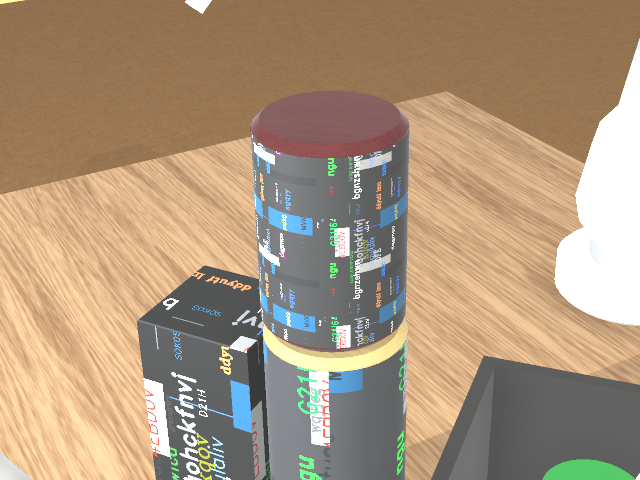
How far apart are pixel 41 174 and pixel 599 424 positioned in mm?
2709

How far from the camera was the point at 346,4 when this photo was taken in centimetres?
463.4

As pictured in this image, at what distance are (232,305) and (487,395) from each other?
7.10 inches

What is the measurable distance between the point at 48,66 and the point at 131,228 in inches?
120.85

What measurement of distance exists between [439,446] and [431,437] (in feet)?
0.038

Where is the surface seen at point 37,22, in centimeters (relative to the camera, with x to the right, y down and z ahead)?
(-116.7, -89.8, 450.1)

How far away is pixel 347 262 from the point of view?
0.502m

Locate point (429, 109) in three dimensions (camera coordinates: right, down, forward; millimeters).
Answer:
(140, -167, 1394)

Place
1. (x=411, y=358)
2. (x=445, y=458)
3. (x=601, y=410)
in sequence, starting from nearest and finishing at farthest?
(x=445, y=458) < (x=601, y=410) < (x=411, y=358)

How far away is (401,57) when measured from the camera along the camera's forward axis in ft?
13.197

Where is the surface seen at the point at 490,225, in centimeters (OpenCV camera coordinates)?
(17.4, -1.5, 111.2)

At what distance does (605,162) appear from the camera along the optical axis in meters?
0.892

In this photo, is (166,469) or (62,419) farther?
(62,419)

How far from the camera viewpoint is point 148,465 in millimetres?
796

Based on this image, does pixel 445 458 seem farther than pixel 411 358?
No

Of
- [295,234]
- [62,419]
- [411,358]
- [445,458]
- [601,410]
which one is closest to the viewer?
[295,234]

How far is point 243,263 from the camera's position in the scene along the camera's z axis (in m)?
1.054

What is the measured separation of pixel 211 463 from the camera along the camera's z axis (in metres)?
0.619

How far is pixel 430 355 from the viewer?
2.989ft

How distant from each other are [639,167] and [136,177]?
0.582m

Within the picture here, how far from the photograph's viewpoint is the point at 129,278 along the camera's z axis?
1.034 m

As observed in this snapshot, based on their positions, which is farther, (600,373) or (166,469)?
(600,373)

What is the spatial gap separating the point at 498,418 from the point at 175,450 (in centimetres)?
21.4
